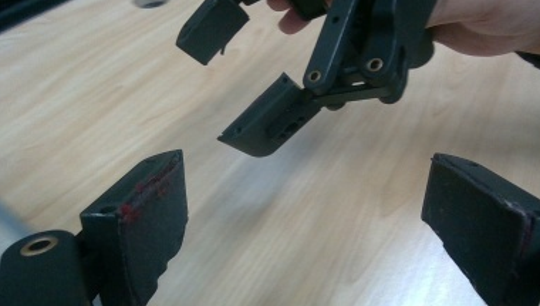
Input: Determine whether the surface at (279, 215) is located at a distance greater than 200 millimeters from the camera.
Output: yes
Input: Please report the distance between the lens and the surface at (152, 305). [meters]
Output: 0.199
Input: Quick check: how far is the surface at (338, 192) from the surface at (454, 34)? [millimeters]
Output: 133
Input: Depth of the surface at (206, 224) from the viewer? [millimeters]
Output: 233
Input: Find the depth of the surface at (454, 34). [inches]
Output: 7.1
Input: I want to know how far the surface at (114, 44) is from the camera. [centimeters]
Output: 36.7
